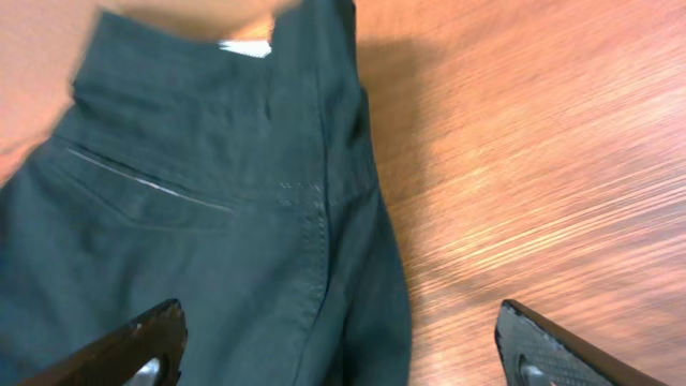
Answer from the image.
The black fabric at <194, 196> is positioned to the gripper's left.
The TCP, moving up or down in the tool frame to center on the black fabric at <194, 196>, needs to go 1.6 inches down.
